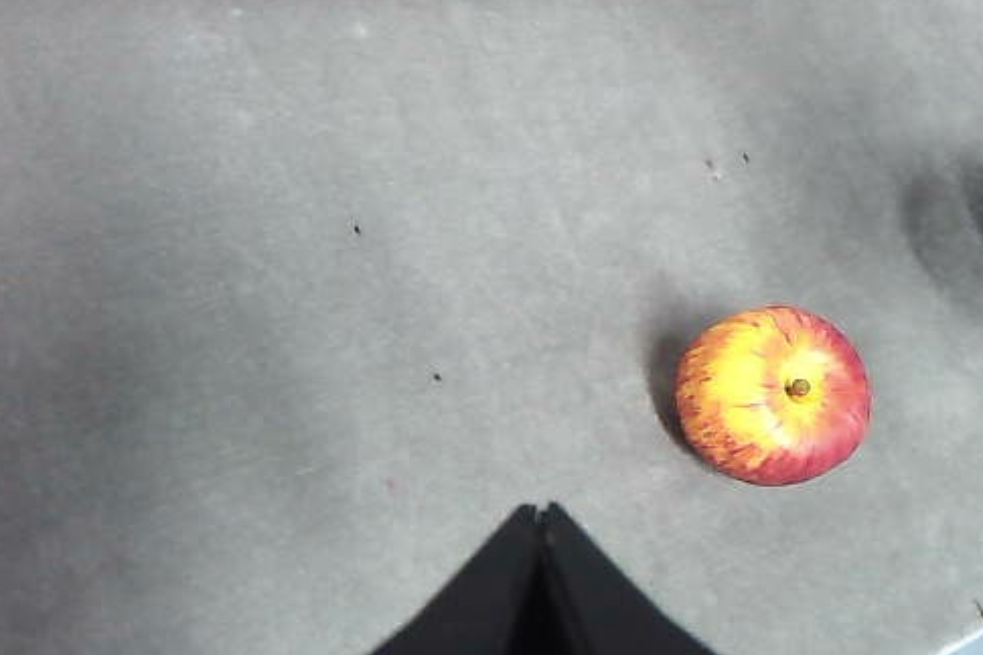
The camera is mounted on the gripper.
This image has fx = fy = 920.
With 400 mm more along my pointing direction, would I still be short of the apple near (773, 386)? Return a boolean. False
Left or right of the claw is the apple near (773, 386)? That's right.
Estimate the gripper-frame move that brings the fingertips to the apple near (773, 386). You'd move 90 mm right, 69 mm down and 226 mm forward.
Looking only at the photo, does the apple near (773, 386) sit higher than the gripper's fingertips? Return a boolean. True.
